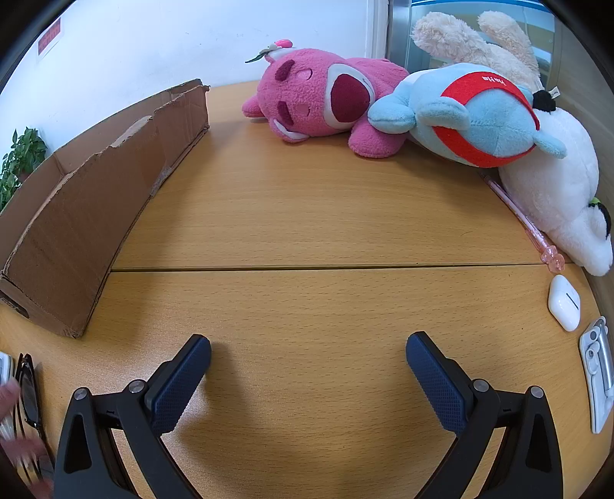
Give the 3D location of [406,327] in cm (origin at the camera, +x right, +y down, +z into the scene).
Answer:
(5.2, 3.3, 11.5)

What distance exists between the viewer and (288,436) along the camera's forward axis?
8.4 centimetres

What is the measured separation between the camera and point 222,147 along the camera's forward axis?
24.7cm

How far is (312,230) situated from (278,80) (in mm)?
171

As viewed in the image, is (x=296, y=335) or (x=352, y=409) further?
(x=296, y=335)

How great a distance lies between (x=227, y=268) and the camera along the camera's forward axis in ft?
0.46

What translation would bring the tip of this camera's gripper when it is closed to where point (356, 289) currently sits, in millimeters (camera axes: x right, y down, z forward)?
(26, -23, 0)

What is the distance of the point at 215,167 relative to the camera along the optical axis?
0.708 feet

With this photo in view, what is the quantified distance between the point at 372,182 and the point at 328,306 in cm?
12.6

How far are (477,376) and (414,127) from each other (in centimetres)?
18.5

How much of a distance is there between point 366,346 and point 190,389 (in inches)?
3.34

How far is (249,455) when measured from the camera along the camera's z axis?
0.255 feet

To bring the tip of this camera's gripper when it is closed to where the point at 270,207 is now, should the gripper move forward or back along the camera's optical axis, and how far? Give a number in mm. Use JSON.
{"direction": "forward", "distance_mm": 43}

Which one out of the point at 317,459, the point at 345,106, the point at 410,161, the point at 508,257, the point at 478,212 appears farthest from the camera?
the point at 410,161

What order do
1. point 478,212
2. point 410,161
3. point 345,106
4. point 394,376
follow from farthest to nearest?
point 410,161
point 345,106
point 478,212
point 394,376

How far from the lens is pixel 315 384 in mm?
99

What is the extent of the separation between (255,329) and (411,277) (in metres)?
0.10

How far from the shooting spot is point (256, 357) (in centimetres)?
10.7

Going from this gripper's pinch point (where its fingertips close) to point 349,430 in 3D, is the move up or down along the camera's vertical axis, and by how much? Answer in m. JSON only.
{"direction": "down", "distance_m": 0.037}

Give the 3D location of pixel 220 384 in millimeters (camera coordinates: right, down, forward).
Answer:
(-43, 58, 99)

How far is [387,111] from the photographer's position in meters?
0.16

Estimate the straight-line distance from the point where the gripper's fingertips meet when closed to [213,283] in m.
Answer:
0.06

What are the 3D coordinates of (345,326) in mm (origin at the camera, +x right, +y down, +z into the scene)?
(19, 31, 117)

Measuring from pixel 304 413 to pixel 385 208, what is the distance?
5.89 inches

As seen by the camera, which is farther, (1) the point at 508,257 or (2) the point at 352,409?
(1) the point at 508,257

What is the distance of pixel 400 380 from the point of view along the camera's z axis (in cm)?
9.8

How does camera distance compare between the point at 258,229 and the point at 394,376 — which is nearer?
the point at 394,376
